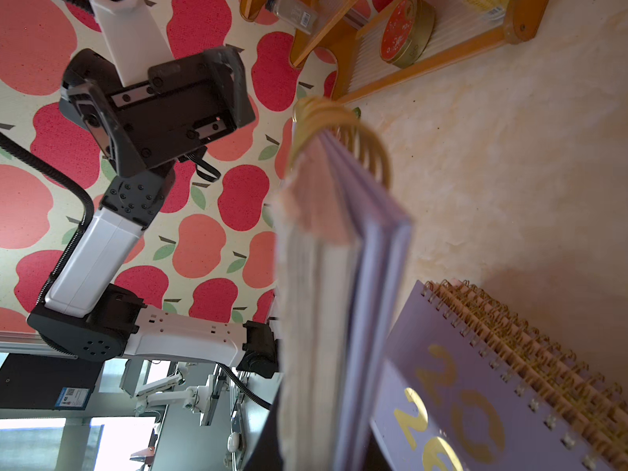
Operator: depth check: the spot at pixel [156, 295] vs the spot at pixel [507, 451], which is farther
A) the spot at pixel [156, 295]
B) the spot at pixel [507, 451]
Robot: A
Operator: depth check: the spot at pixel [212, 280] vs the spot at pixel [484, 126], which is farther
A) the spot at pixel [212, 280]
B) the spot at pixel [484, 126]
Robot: A
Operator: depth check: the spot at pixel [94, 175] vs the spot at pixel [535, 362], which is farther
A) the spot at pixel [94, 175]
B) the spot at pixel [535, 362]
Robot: A
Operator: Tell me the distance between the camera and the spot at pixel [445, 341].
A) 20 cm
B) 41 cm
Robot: A
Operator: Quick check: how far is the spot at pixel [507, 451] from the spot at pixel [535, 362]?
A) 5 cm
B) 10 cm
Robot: A
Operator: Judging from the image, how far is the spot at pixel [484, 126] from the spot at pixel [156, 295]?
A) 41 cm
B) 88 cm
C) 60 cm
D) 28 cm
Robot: B
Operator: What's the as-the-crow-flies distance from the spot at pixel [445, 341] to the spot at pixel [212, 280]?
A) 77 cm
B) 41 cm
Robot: A
